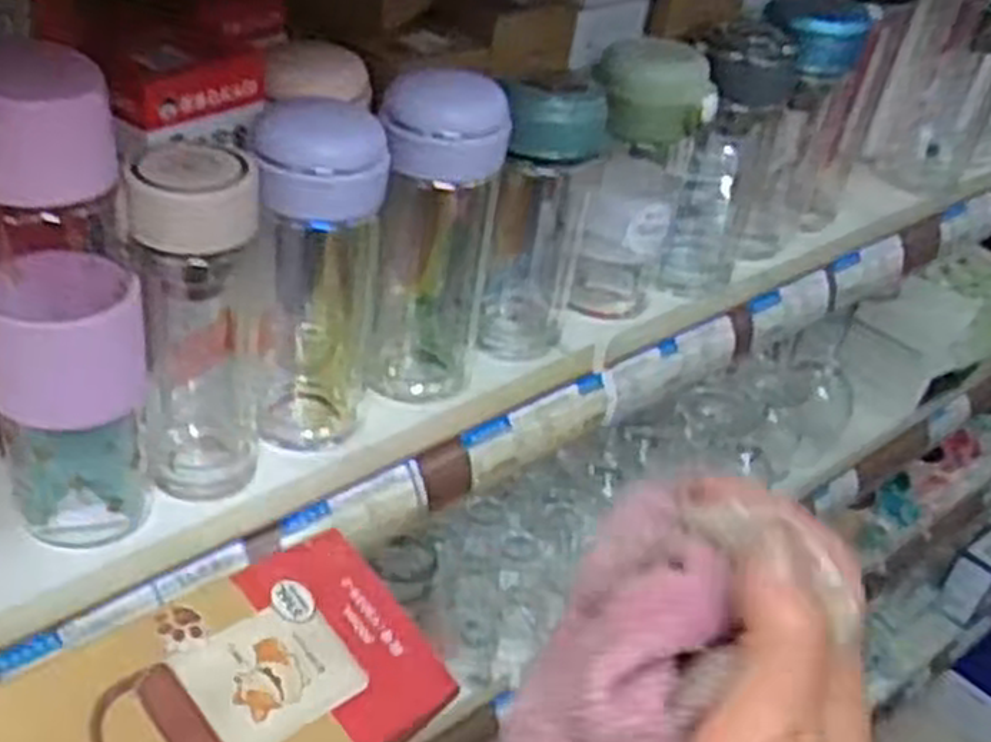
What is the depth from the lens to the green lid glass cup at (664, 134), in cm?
66.5
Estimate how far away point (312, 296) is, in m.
0.517
